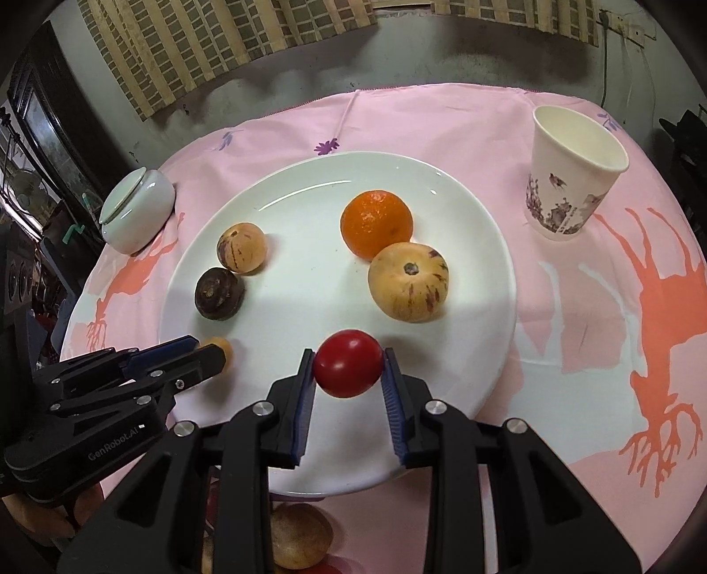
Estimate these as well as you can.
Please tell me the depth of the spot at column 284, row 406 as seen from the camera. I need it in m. About 0.084 m
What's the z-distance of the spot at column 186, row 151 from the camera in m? About 0.430 m
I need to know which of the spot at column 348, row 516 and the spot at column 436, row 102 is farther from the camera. The spot at column 436, row 102
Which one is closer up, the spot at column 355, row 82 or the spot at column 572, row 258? The spot at column 572, row 258
